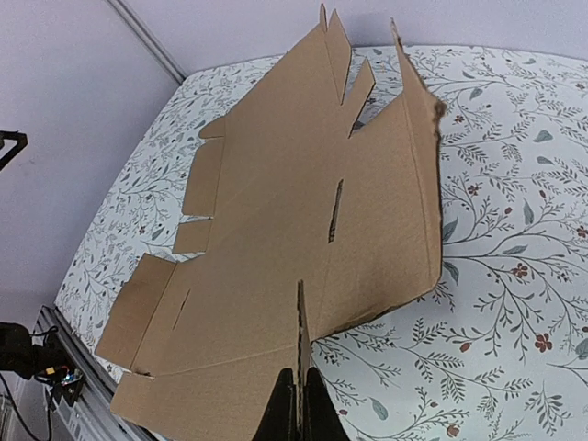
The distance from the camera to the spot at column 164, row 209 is 52.7 cm.
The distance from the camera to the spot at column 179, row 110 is 69.9 cm.
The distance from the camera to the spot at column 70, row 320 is 51.0 cm.
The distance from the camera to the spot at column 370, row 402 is 25.7 cm.
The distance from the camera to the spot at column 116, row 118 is 69.3 cm.
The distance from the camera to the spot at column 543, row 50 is 34.9 cm.
